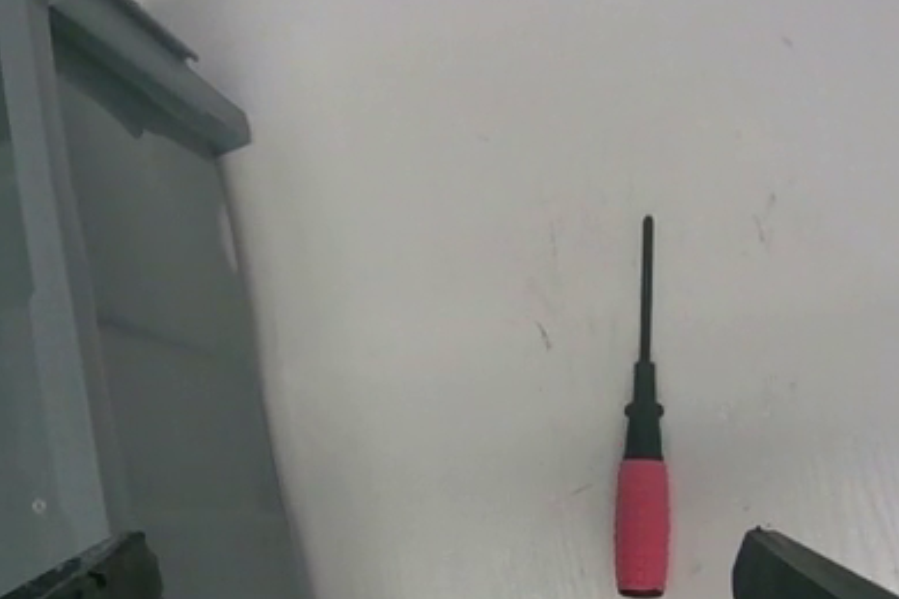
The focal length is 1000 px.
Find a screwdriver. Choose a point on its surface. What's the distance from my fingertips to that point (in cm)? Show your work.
Where the fingertips would meet: pixel (449, 538), depth ~ 14.9 cm
Screwdriver: pixel (641, 519), depth ~ 40.0 cm
Forward = object depth - fingertip depth = 40.0 - 14.9 = 25.1 cm
Right of the fingertips ~ 7.5 cm
Down from the fingertips ~ 2.2 cm
Total distance = sqrt(forward**2 + right**2 + down**2) = sqrt(25.1**2 + 7.5**2 + 2.2**2) = 26.3 cm
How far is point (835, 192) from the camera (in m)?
0.407
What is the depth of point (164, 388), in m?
0.366
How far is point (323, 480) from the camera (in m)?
0.456
